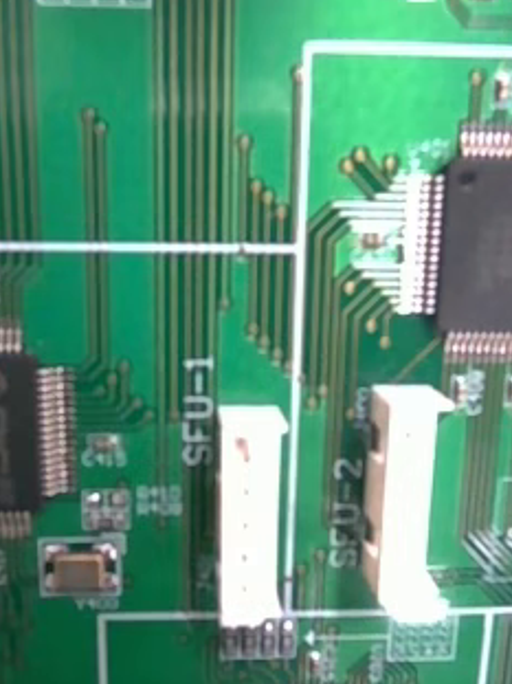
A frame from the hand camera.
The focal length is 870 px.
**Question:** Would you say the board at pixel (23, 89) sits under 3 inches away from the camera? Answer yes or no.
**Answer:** Yes

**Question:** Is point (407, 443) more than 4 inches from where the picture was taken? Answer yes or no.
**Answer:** No

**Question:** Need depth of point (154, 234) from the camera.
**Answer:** I'd say 2.0 inches.

